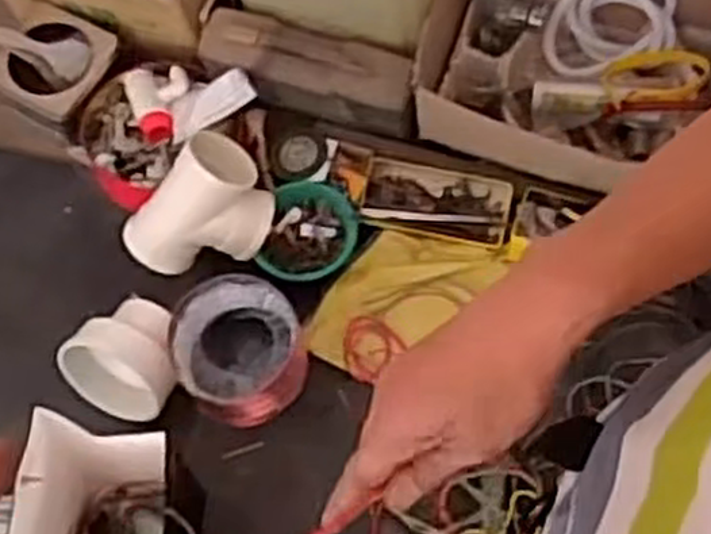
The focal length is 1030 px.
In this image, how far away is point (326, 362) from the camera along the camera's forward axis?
160.8 cm

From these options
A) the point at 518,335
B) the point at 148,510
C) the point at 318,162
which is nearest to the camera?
the point at 518,335

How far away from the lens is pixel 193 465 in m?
1.537

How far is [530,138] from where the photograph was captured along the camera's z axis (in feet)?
4.930

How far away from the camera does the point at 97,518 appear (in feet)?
4.998

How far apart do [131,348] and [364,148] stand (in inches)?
18.97

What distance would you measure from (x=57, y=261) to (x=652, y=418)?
4.809 ft

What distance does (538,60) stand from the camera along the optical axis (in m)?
1.721

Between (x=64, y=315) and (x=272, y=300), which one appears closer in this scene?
(x=272, y=300)

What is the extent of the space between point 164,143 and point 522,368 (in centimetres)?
130.4

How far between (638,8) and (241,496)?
1000 mm

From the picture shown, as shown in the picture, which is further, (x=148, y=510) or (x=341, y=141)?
(x=341, y=141)

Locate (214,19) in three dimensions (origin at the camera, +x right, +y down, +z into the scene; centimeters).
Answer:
(-22.7, -40.1, 167.8)

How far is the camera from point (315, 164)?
5.548 ft

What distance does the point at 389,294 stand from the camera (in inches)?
64.25

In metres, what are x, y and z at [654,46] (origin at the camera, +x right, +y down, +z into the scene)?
(0.490, -0.361, 1.645)

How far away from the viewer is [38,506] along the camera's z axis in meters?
1.253

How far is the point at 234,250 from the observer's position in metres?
1.614

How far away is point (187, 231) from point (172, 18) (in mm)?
378

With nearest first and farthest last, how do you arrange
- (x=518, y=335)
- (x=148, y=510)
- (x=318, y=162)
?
(x=518, y=335) < (x=148, y=510) < (x=318, y=162)

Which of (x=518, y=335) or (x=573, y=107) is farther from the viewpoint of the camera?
(x=573, y=107)

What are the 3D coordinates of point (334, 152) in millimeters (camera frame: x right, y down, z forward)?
(-33, -188, 1691)

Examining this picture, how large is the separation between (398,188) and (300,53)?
0.868ft
